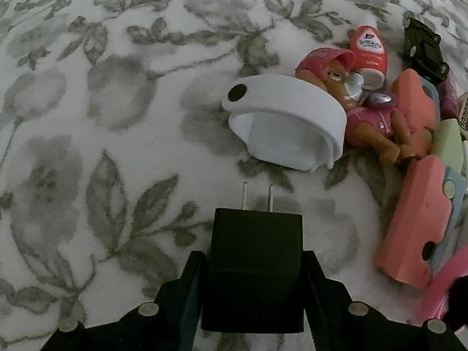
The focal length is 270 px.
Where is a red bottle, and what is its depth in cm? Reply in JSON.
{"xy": [367, 45], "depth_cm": 15.7}
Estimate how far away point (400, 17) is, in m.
0.196
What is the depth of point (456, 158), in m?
0.126
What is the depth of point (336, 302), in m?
0.082
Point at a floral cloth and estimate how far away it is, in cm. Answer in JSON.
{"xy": [69, 153], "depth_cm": 13.4}
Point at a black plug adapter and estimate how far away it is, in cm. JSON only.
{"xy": [251, 275], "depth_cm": 10.1}
